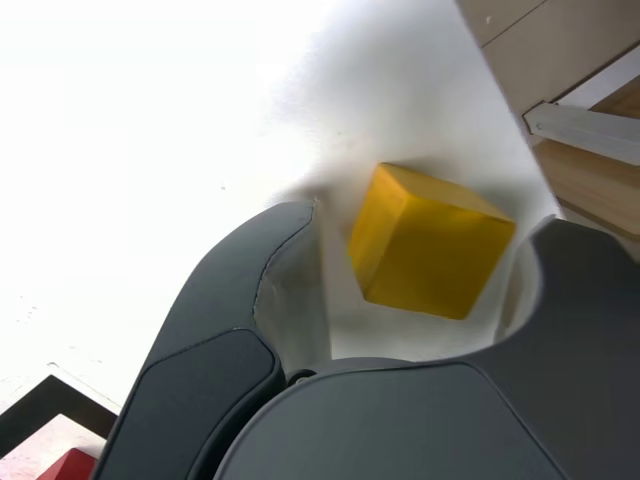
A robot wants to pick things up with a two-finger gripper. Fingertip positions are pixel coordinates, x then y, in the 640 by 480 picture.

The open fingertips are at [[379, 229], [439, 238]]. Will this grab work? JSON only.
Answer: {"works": false, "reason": "too_narrow"}

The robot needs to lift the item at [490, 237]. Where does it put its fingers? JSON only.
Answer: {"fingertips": [[349, 310], [468, 125]]}

